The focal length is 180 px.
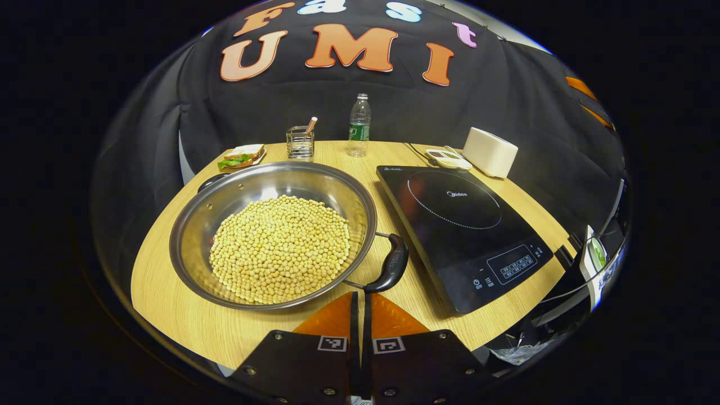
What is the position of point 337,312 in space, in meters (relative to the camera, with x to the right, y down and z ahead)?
(-0.016, 0.082, 0.102)

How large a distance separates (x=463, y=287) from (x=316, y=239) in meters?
0.197

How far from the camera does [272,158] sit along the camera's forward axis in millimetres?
511

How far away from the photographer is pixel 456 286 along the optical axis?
0.497ft

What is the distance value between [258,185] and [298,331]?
0.284 meters

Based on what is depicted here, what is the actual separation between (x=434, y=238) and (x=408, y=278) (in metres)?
0.068

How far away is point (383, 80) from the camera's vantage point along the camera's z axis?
1.898 ft

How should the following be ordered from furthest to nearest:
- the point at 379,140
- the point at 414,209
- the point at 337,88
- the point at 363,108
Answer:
the point at 379,140 → the point at 337,88 → the point at 363,108 → the point at 414,209

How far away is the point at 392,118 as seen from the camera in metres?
0.714

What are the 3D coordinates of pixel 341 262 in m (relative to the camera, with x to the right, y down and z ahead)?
(-0.023, 0.078, 0.205)

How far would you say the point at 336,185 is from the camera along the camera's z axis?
27.8 cm

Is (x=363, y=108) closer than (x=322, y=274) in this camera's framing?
No

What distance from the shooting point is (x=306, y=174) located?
11.56 inches

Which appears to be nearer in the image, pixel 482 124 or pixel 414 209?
pixel 414 209

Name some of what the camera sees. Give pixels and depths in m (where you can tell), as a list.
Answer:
- pot (270, 233): 0.239 m
- wooden table (169, 304)
- induction cooktop (459, 225): 0.232 m

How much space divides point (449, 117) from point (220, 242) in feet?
3.246

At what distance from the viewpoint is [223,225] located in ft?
0.742

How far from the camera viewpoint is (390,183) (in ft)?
1.035
